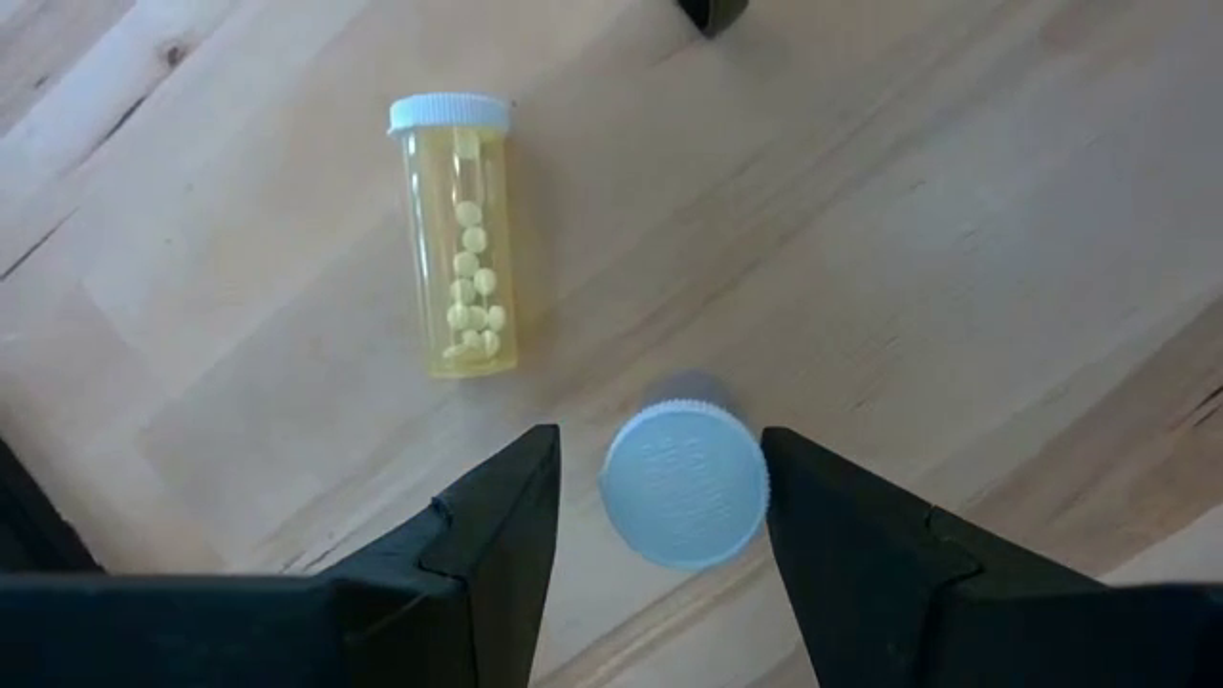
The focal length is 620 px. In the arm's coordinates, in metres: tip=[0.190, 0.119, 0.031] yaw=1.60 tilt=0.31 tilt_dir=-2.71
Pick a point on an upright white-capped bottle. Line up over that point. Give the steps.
Upright white-capped bottle: pixel (686, 484)
Going straight down, the gripper lands at: (673, 457)
Gap right in the picture ≈ 0.003 m
Gap up in the picture ≈ -0.001 m
Picture right, in the arm's axes = (cos(yaw), sin(yaw)) = (cos(1.60), sin(1.60)) = (-0.029, 1.000)
Picture up, in the arm's axes = (-sin(yaw), cos(yaw)) = (-1.000, -0.029)
Move = gap right × picture right + gap up × picture up = 0.003 × (-0.029, 1.000) + (-0.001) × (-1.000, -0.029) = (0.001, 0.003) m
Goal = tip + move = (0.190, 0.119) + (0.001, 0.003) = (0.191, 0.122) m
Distance to move = √(0.001² + 0.003²) = 0.003 m
Lined up before the move (within 0.02 m)? 0.003 < 0.02, so yes
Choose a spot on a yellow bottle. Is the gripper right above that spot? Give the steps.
Yellow bottle: pixel (461, 237)
Going straight down, the gripper lands at: (673, 457)
Gap right in the picture ≈ -0.055 m
Gap up in the picture ≈ 0.045 m
Picture right, in the arm's axes = (cos(yaw), sin(yaw)) = (cos(1.60), sin(1.60)) = (-0.029, 1.000)
Picture up, in the arm's axes = (-sin(yaw), cos(yaw)) = (-1.000, -0.029)
Move = gap right × picture right + gap up × picture up = -0.055 × (-0.029, 1.000) + 0.045 × (-1.000, -0.029) = (-0.043, -0.056) m
Goal = tip + move = (0.190, 0.119) + (-0.043, -0.056) = (0.147, 0.063) m
Distance to move = √((-0.043)² + (-0.056)²) = 0.071 m
Lined up (within 0.02 m)? 0.071 ≥ 0.02, so no
